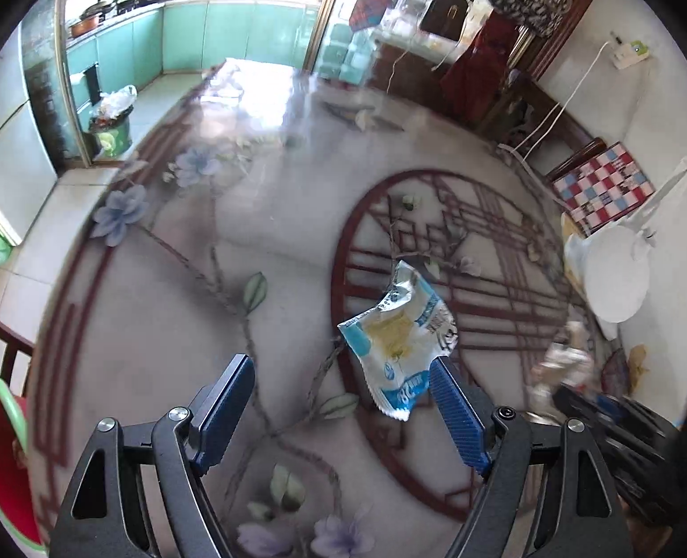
how far between the point at [142, 402] and the blue-white wrapper seen at [400, 341] approximately 7.1 inches
Is the distance from the camera to the point at [355, 172] smaller than the distance from the camera to the blue-white wrapper seen at [400, 341]? no
Quick one: the point at [142, 402] nearer the lens than the point at [524, 269]? yes
Which of these is closer to the viewer: the point at [503, 239] or the point at [327, 237]? the point at [327, 237]
In this picture, how far from the camera is the point at [280, 118]? approximately 11.7 inches
Could you estimate how far the point at [546, 272] is from the camera? approximately 12.8 inches
